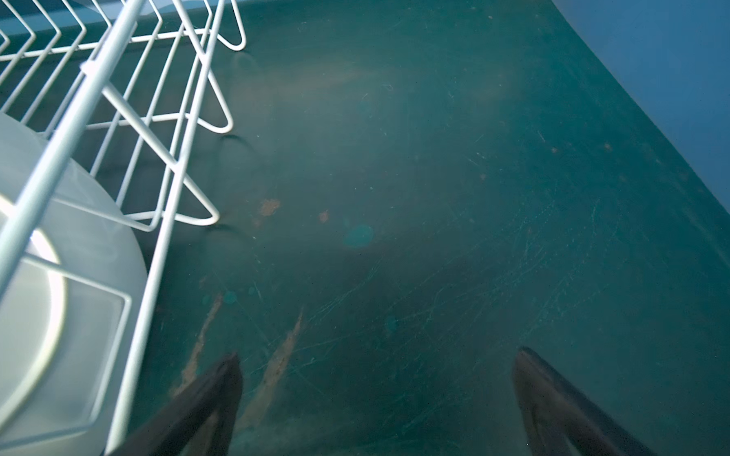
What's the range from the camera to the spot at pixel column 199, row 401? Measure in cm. 7.9
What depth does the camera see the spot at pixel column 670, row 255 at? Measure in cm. 16.4
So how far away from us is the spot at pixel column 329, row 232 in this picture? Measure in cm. 18.4
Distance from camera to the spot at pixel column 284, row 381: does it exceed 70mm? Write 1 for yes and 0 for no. 1
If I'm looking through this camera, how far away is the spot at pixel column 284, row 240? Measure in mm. 184
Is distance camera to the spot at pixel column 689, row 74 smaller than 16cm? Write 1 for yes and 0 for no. 0
